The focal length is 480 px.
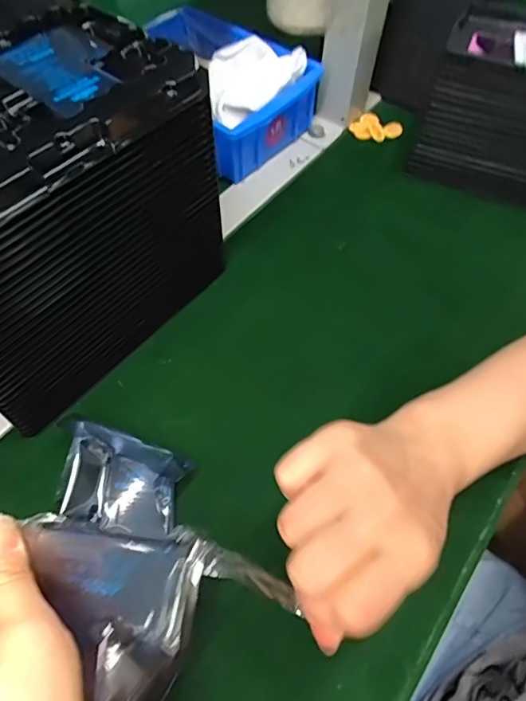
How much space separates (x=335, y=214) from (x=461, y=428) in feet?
0.865

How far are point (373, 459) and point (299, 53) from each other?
416 mm

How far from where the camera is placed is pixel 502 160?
447 mm

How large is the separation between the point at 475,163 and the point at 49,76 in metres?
0.368

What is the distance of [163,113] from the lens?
277mm

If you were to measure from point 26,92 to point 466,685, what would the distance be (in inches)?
19.56

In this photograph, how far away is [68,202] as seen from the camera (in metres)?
0.269

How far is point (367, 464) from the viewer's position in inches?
8.63

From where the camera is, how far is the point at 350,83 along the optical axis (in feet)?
1.650

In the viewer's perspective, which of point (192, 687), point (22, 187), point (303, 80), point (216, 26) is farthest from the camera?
point (216, 26)

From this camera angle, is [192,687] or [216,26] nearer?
[192,687]

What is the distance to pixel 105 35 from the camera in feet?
1.015

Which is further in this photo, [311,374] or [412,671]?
[311,374]

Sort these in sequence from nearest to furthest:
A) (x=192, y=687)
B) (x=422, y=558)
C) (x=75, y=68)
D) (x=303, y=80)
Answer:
(x=422, y=558) → (x=192, y=687) → (x=75, y=68) → (x=303, y=80)

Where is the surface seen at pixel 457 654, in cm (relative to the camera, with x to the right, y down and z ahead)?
(18.4, 28.9, 46.0)

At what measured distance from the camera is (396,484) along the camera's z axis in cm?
22.0

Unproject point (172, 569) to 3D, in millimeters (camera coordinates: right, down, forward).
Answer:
(-41, 98, 217)

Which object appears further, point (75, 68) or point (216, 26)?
point (216, 26)

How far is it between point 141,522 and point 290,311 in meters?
0.213

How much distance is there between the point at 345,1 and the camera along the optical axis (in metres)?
0.446

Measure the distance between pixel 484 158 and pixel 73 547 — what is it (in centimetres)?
45.9

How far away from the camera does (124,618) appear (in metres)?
0.217

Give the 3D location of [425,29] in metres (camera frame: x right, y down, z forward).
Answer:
(0.172, -0.340, 0.512)
